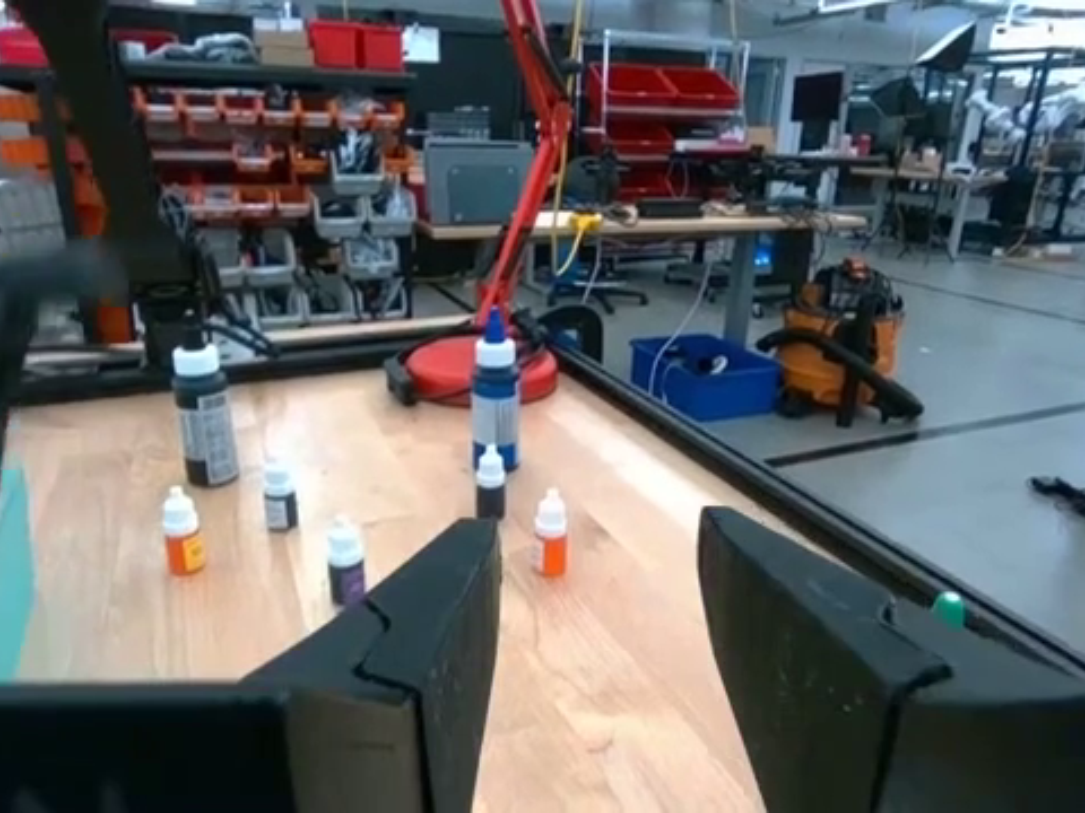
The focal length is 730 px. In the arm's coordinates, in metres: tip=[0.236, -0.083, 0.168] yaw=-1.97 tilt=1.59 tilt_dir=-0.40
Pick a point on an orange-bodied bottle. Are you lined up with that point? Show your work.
Orange-bodied bottle: at (550, 554)
Spot straight below the gripper: below the image
Error right in the image ≈ 0.004 m
Error up in the image ≈ 0.263 m
Image right, in the arm's axes = (cos(yaw), sin(yaw)) = (cos(-1.97), sin(-1.97)) = (-0.389, -0.921)
Image up, in the arm's axes = (-sin(yaw), cos(yaw)) = (0.921, -0.389)
Move = error right × image right + error up × image up = 0.004 × (-0.389, -0.921) + 0.263 × (0.921, -0.389) = (0.241, -0.106) m
Goal = tip + move = (0.236, -0.083) + (0.241, -0.106) = (0.477, -0.189) m
Length of the move = √(0.241² + (-0.106)²) = 0.263 m
Lined up (within 0.02 m)? 0.263 ≥ 0.02, so no
